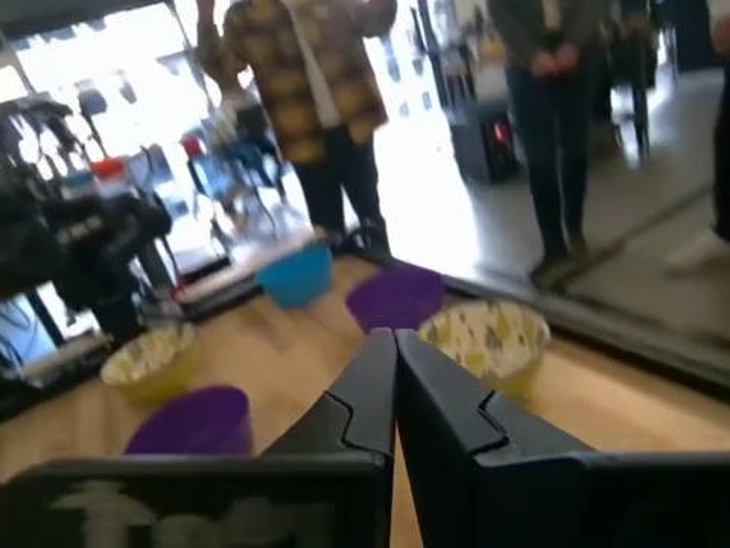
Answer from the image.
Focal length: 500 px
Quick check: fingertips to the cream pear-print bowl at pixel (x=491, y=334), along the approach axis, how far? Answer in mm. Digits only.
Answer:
322
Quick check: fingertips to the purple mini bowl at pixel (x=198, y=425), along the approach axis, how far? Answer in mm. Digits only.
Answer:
319
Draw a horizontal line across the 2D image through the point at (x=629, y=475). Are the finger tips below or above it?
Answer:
above
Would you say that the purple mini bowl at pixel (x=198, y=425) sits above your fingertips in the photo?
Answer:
no
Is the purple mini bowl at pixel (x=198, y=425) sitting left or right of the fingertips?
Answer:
left
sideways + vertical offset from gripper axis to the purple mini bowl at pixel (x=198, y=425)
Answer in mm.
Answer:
left by 171; down by 265
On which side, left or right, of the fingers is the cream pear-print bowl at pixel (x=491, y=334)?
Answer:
right
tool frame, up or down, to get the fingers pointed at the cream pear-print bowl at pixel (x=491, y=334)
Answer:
down
